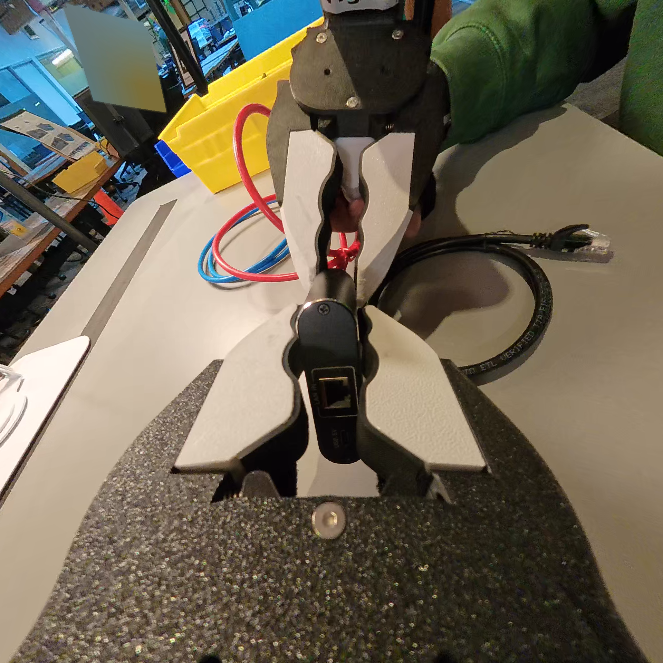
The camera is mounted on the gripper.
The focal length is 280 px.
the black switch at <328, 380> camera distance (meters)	0.103
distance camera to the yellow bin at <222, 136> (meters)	0.411
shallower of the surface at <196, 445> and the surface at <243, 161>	surface at <196, 445>
